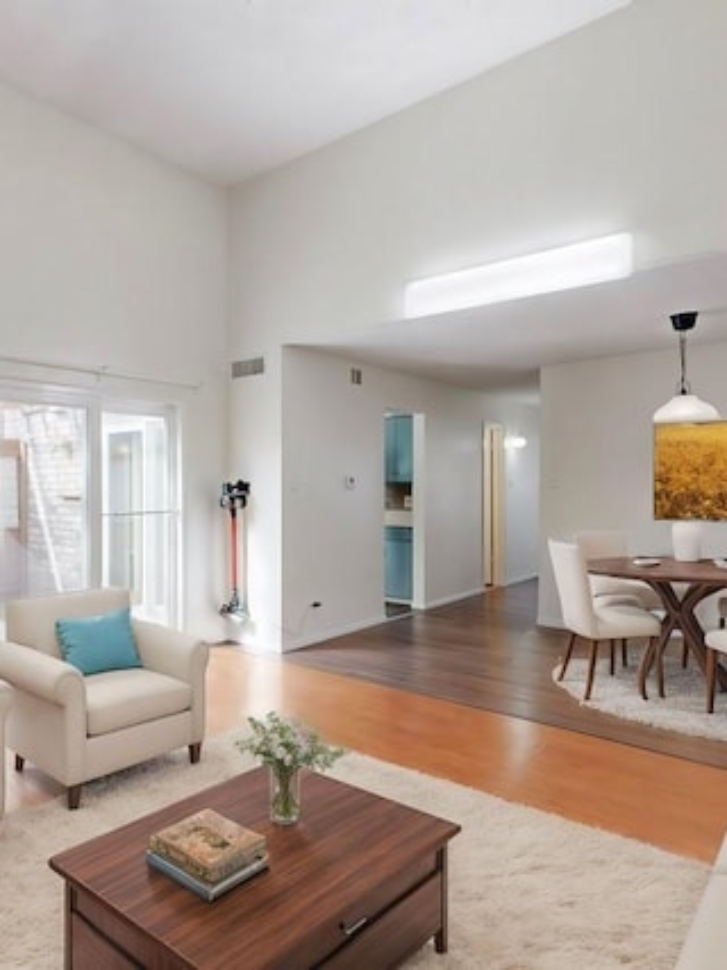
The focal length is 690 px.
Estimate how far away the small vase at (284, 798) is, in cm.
212.9
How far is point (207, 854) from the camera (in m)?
1.84
